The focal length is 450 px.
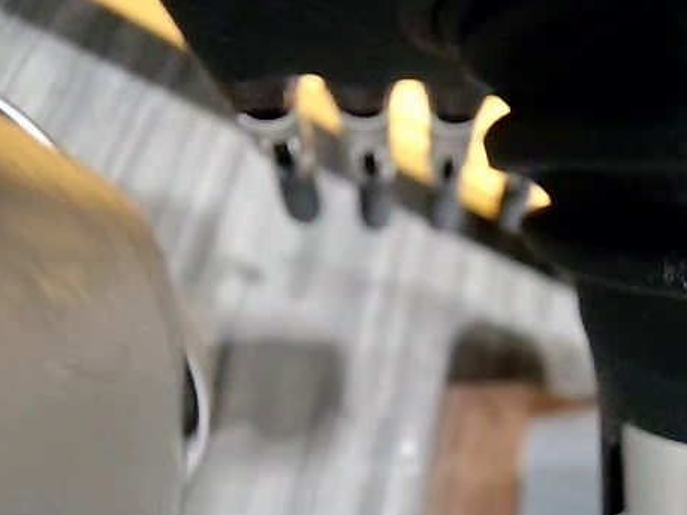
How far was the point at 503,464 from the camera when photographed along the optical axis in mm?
460

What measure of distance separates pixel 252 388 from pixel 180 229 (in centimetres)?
20.0

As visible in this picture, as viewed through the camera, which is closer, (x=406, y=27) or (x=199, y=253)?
(x=406, y=27)

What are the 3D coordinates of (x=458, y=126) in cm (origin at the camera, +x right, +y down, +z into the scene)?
(3.2, -3.5, 12.6)

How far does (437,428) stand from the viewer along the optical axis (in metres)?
0.587

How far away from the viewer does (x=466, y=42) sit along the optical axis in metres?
0.071

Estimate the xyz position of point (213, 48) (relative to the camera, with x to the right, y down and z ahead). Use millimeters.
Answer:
(-24, -39, 95)

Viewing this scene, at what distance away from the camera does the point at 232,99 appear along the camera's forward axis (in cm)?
11.1

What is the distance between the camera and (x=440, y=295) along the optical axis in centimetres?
67.8

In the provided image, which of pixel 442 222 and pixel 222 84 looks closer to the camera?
pixel 222 84

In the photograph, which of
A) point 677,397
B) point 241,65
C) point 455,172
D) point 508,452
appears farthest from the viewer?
point 508,452

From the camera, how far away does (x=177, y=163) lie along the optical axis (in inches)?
22.19

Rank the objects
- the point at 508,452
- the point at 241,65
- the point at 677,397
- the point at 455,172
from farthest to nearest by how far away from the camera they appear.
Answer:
the point at 508,452, the point at 455,172, the point at 241,65, the point at 677,397

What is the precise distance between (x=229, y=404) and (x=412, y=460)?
0.261 metres

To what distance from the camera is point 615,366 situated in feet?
0.242

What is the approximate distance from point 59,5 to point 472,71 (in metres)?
0.623

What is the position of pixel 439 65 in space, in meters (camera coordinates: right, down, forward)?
(0.019, -0.036, 0.089)

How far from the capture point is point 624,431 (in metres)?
0.078

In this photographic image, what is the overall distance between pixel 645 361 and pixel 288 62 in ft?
0.281

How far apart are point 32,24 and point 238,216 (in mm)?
274

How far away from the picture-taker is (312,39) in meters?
0.088

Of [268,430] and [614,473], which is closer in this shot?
[614,473]

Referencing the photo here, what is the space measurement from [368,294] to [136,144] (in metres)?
0.324
